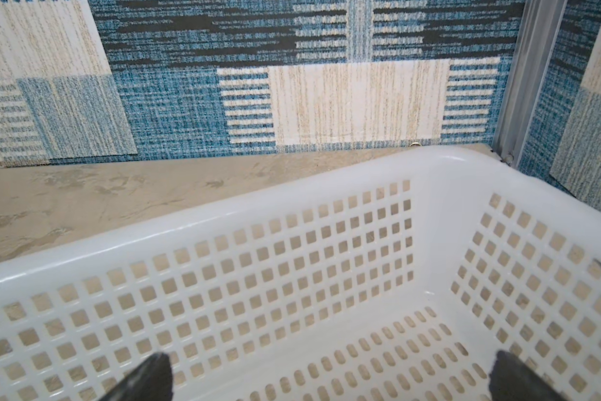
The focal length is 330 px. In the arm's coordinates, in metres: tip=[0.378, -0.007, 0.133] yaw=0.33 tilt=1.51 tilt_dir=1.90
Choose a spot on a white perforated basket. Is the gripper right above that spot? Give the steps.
White perforated basket: pixel (224, 285)
Spot straight below the gripper: below the picture
Offset right in the picture ≈ -0.061 m
Offset up in the picture ≈ 0.082 m
Picture right, in the arm's axes = (cos(yaw), sin(yaw)) = (cos(0.33), sin(0.33)) = (0.946, 0.324)
Picture up, in the arm's axes = (-sin(yaw), cos(yaw)) = (-0.324, 0.946)
Move = offset right × picture right + offset up × picture up = -0.061 × (0.946, 0.324) + 0.082 × (-0.324, 0.946) = (-0.084, 0.058) m
New position = tip + move = (0.378, -0.007) + (-0.084, 0.058) = (0.294, 0.051) m
Distance to move = √((-0.084)² + 0.058²) = 0.102 m
Lined up (within 0.02 m)? 0.102 ≥ 0.02, so no
